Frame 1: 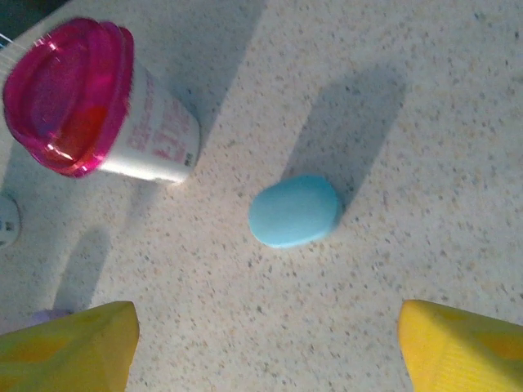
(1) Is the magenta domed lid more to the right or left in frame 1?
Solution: Left
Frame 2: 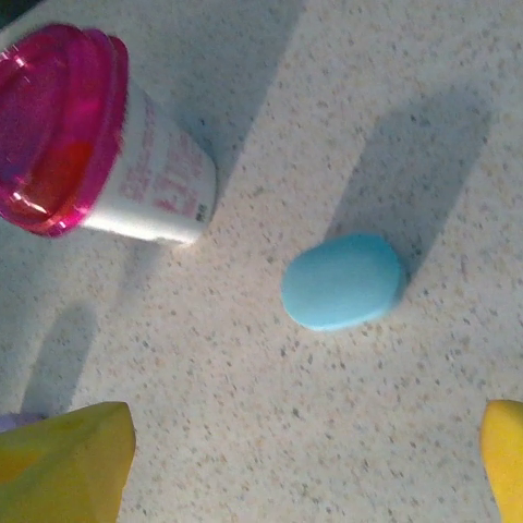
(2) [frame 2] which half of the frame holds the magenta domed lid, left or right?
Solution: Left
